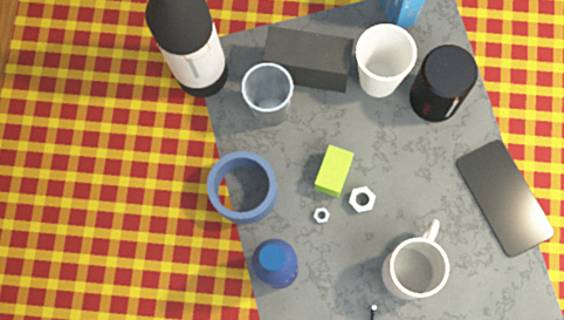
1. Tell me how far into the scene the mug at [417, 266] sits, measured from the camera. In cm, please. Digits only.
86.5
2. What is the depth value of the can at [442, 82] (cm)? Digits only.
81.9
3. How far off is the mug at [417, 266] from the can at [442, 82] (cm)? Digits only.
25.2
4. Looking at this photo, what's the depth of point [88, 313] (cm)? Digits only.
87.3
